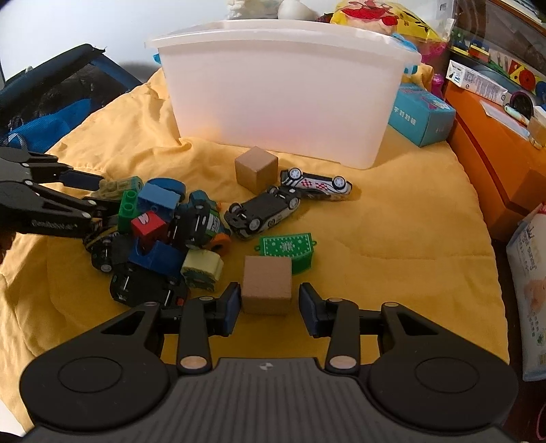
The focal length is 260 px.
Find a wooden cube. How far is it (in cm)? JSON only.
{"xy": [256, 166], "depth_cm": 22.0}
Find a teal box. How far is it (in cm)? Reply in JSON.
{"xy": [419, 116], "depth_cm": 28.7}
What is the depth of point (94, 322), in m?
0.15
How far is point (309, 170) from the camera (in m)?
0.26
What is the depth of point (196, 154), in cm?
26.8
